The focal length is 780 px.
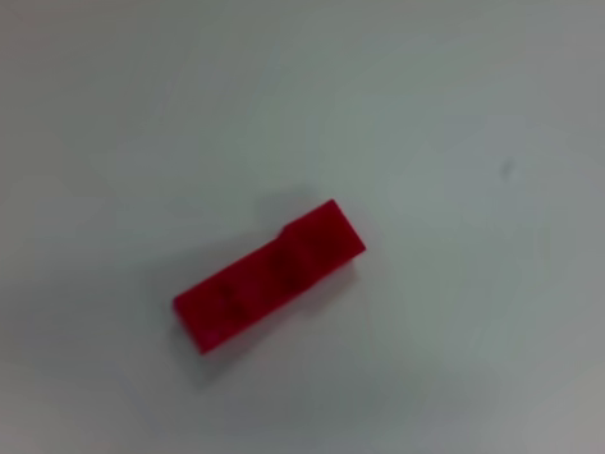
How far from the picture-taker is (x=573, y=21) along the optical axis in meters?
0.213

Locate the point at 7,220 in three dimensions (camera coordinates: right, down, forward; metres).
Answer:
(-0.079, -0.002, 0.208)

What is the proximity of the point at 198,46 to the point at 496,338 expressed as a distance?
0.111m

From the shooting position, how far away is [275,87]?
0.211 meters

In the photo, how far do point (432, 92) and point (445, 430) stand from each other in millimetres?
89

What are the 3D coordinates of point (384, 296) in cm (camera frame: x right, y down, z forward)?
(2.1, 1.8, 20.4)

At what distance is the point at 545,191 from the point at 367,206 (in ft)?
0.151

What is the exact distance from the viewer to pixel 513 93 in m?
0.211

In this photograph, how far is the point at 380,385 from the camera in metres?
0.202

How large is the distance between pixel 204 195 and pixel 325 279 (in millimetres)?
40

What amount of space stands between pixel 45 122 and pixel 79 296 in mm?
48

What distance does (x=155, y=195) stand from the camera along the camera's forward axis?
208mm

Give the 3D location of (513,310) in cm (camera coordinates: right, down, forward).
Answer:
(5.4, 2.2, 20.4)

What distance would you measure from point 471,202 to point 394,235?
0.022 m

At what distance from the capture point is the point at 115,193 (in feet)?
0.683

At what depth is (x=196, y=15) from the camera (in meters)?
0.214

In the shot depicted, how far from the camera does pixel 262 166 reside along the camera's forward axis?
0.209 m

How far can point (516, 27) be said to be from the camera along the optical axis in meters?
0.213
